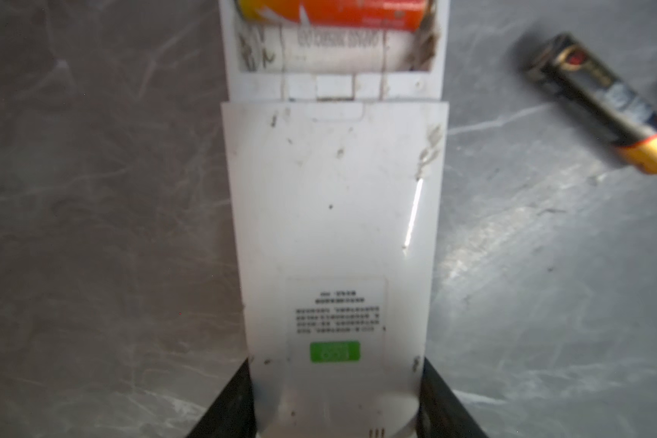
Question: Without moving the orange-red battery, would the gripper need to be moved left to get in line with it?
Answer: Nope.

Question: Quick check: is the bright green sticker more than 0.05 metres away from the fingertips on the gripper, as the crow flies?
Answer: Nope.

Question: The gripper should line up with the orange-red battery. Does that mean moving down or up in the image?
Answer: Up.

